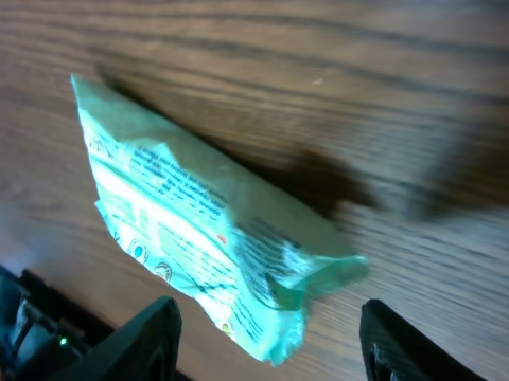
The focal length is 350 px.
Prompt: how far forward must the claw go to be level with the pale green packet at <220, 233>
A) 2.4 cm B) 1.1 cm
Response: A)

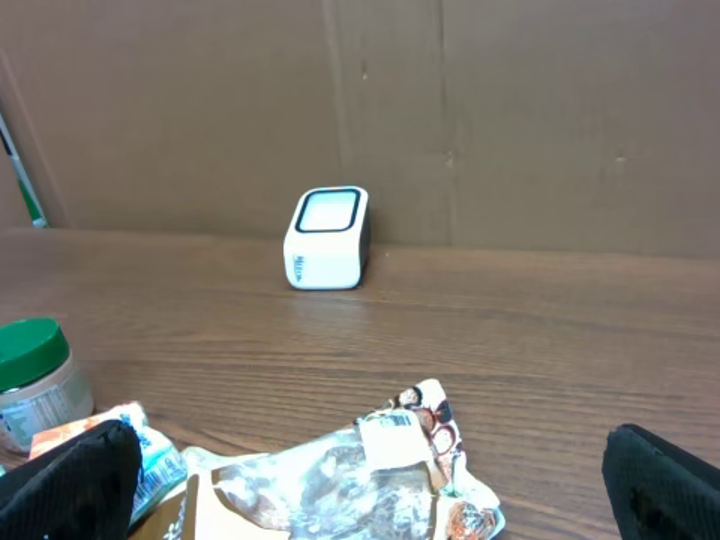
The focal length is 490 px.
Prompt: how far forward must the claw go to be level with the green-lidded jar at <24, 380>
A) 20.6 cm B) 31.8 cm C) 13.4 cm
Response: A)

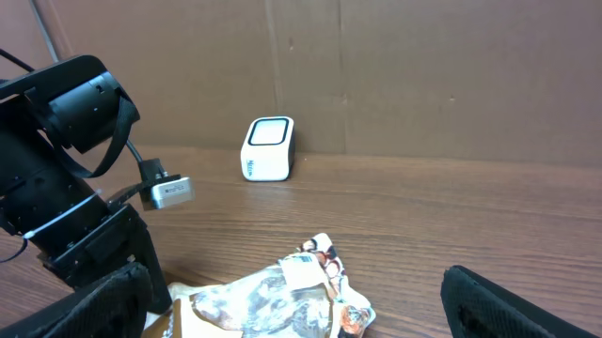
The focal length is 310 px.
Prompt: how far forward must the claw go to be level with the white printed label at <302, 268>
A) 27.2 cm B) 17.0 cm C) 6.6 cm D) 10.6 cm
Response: B)

